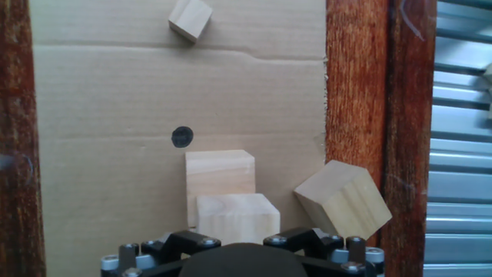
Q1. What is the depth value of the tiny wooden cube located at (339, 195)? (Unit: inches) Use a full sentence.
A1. The tiny wooden cube located at (339, 195) sits 12.9 in from the camera.

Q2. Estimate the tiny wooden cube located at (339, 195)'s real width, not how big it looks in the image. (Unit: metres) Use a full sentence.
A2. The width of the tiny wooden cube located at (339, 195) is 0.076 m.

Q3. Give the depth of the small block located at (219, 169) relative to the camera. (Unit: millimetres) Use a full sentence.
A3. The small block located at (219, 169) has a depth from the camera of 303 mm.

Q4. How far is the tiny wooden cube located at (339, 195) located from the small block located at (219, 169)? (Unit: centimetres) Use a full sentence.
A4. The estimated distance from the small block located at (219, 169) to the tiny wooden cube located at (339, 195) is 11.7 cm.

